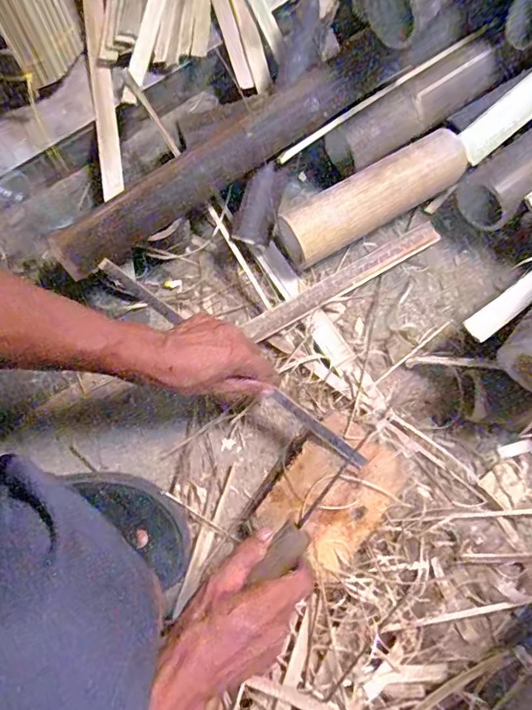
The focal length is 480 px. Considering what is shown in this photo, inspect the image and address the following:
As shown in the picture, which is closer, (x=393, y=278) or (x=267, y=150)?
(x=267, y=150)

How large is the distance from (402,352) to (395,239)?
14.8 cm

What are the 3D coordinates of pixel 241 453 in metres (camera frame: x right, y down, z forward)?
(-0.029, 0.117, 0.577)

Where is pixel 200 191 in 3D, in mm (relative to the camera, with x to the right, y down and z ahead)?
(-74, -187, 551)

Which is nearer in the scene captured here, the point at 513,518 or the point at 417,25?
the point at 417,25

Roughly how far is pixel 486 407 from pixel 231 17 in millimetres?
585

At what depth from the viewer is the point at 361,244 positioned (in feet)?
2.015

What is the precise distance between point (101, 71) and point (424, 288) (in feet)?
1.578

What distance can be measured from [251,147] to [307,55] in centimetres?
14.4

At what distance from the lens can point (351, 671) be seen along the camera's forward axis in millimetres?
486

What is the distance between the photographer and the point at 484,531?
1.813 ft

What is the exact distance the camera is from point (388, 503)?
526mm

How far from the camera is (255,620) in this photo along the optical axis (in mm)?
379

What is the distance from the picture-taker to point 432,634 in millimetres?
523

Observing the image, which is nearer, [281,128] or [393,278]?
[281,128]

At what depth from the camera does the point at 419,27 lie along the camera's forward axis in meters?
0.505

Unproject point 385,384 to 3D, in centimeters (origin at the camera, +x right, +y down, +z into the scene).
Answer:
(14.7, 3.6, 59.2)

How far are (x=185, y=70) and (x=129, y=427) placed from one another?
455 mm

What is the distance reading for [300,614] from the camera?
0.505 m

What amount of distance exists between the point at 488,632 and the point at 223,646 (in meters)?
0.324

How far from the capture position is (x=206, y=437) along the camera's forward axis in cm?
57.1
